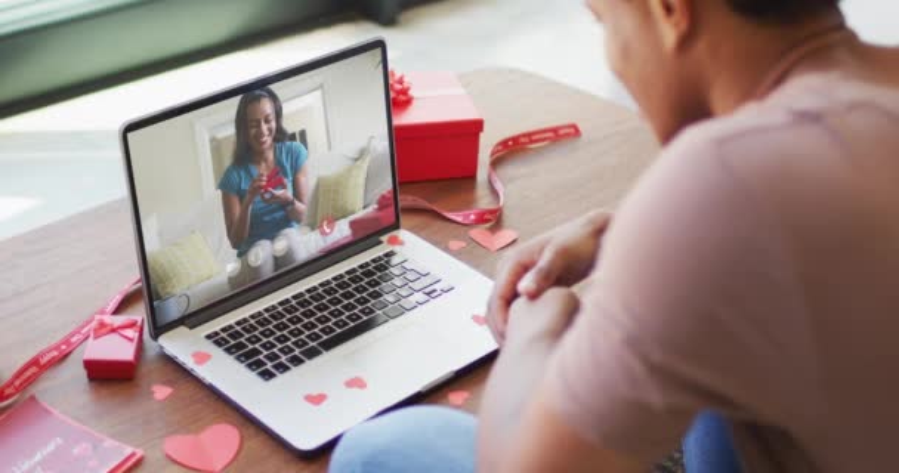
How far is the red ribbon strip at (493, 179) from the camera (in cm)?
155.3
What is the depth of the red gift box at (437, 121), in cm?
153.9
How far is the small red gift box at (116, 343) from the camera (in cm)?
117.1
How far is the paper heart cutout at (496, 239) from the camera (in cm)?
140.2
